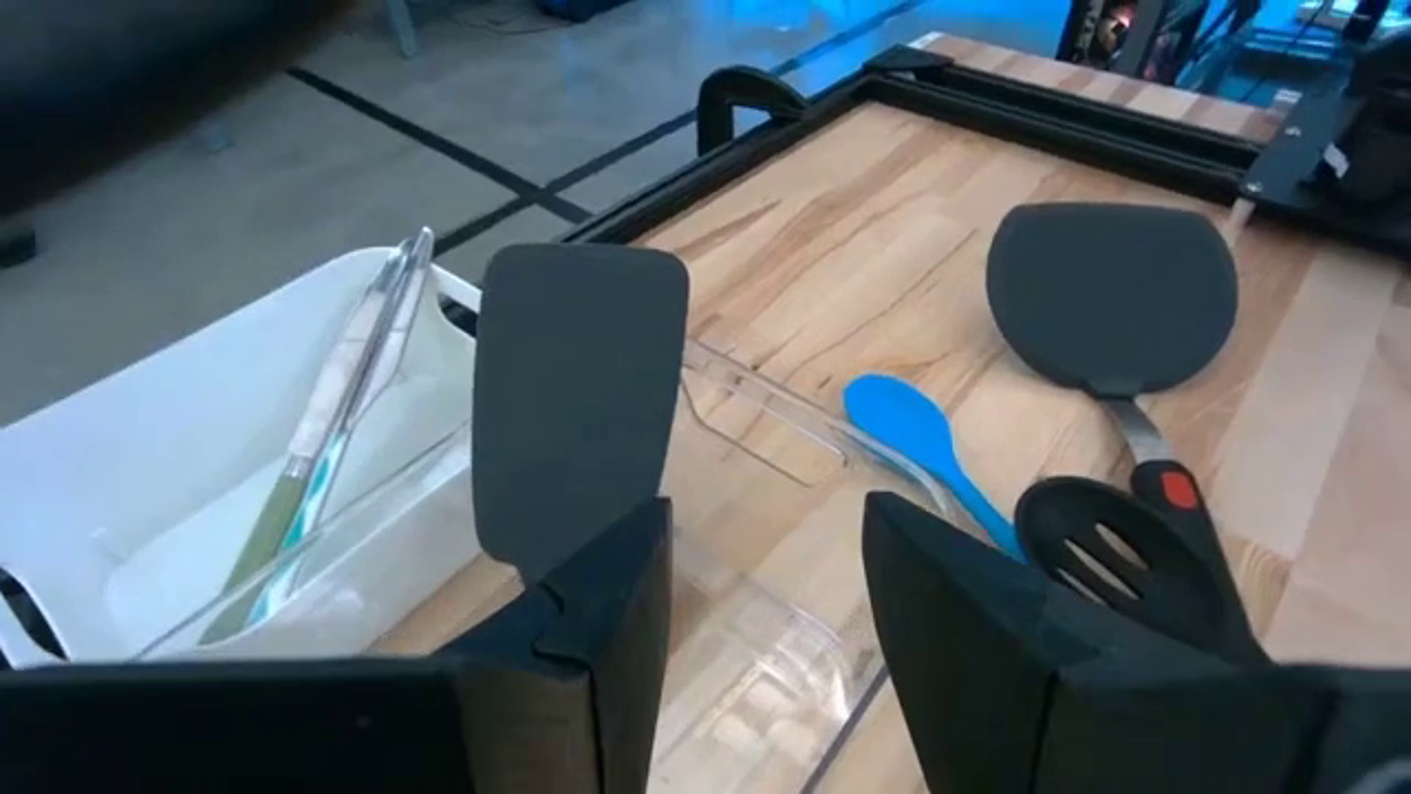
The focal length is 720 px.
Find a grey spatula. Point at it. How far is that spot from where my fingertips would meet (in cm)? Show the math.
Where the fingertips would meet: at (776, 528), depth: about 11.0 cm
Grey spatula: at (580, 331), depth: about 25.7 cm
Ahead = object depth - fingertip depth = 25.7 - 11.0 = 14.7 cm
Right of the fingertips: about -5.7 cm
Down from the fingertips: about -4.5 cm
Straight-line distance = sqrt(ahead^2 + right^2 + down^2) = sqrt(14.7^2 + (-5.7)^2 + (-4.5)^2) = 16.4 cm
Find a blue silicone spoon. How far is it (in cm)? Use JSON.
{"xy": [894, 411], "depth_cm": 35.7}
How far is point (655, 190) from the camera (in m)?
0.513
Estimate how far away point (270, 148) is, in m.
2.564
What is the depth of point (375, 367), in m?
0.320
